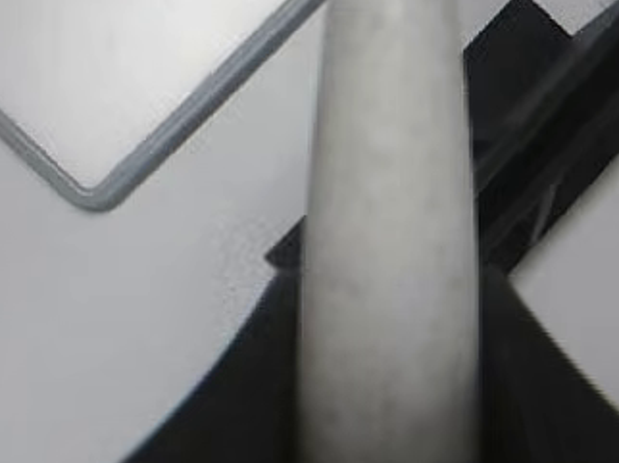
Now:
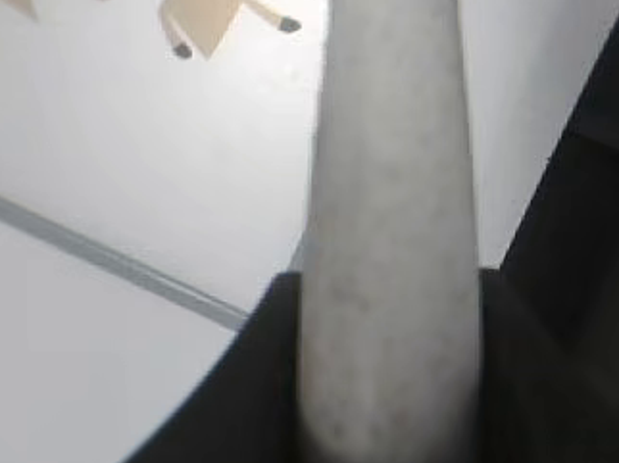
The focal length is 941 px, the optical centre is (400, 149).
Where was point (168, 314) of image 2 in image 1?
[6, 166]
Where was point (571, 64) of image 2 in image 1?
hidden
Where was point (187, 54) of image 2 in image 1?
out of view
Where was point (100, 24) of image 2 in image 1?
out of view
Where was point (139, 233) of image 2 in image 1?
[8, 89]
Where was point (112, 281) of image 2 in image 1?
out of view
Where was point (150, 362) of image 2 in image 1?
out of view
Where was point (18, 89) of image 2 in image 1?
out of view
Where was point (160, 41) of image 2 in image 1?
out of view
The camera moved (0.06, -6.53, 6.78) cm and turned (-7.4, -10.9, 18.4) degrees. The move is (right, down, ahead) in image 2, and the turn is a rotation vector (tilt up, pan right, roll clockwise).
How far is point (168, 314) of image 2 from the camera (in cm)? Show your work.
Match in image 1: (6, 166)
Lens distortion: small
Corrected for the turn = (6, 166) rotated by (7.4, 10.9, -18.4) degrees = (206, 137)
Shift in y = 137 − 314 = -177 px
Pixels from centre = 137 − 149 = -12 px
Depth = (focal length × move down − pixels from centre × move ahead) / shift = (941 × (-6.53) − (-12) × 6.78) / (-177) = (-6144.73 − (-81.36)) / (-177) = -6063.37 / (-177) = 34.3 cm
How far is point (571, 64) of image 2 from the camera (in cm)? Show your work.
Match in image 1: hidden, so can't triangulate
Depth ≈ 32.3 cm
